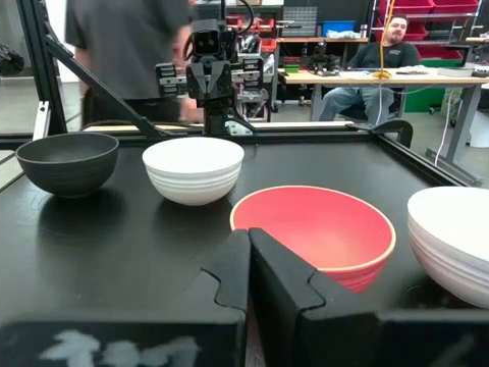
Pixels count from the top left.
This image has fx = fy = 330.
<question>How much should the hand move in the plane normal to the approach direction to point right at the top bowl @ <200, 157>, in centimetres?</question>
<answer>Aligning the claw with the top bowl @ <200, 157> in the gripper's frame takes 3.4 cm to the left and 9.2 cm down.</answer>
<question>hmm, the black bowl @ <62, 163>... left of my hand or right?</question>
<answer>Hmm, left.</answer>
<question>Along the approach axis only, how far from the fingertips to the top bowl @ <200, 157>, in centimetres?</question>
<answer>Around 42.4 cm to go.</answer>
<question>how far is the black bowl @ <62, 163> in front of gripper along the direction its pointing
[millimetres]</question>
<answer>Roughly 326 mm ahead of the tips.</answer>
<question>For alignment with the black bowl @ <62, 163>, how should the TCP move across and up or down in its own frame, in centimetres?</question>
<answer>Move the gripper 21.5 cm to the left and 7.3 cm down.</answer>
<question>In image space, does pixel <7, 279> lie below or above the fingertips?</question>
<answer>In the camera image, pixel <7, 279> is below the fingertips.</answer>
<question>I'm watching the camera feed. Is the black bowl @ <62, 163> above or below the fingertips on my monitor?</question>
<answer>The black bowl @ <62, 163> appears above the fingertips in the image.</answer>
